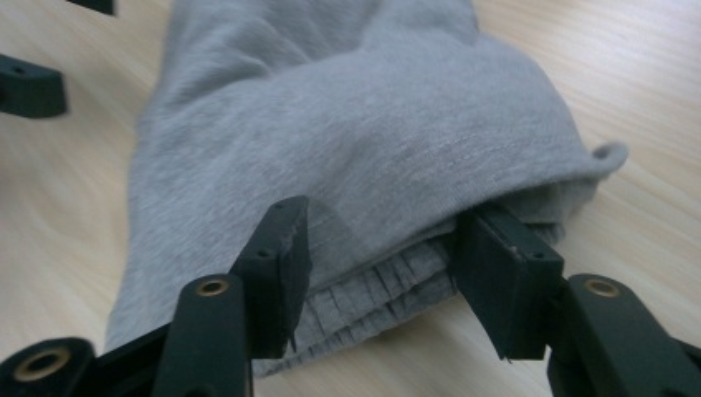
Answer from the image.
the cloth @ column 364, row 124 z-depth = 13.2 centimeters
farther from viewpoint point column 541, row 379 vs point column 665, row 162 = point column 665, row 162
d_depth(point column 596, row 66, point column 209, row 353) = 13.1 centimeters
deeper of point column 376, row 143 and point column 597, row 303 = point column 376, row 143
